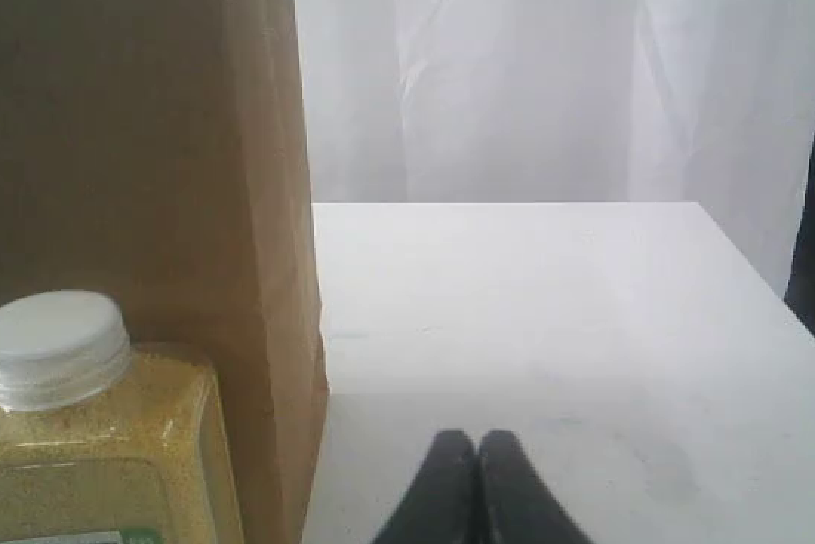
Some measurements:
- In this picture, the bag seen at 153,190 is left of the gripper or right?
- Left
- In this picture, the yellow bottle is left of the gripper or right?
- Left
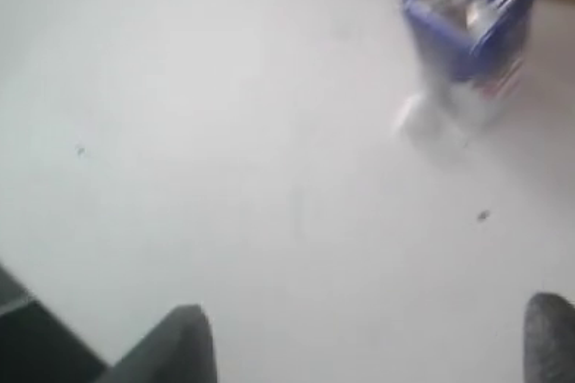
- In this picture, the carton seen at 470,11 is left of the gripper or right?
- Right
